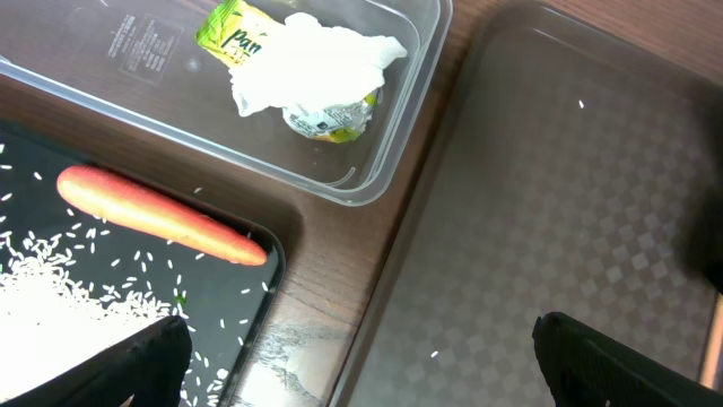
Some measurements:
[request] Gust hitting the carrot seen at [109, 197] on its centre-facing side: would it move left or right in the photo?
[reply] left
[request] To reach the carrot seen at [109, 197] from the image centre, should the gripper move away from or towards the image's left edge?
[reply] towards
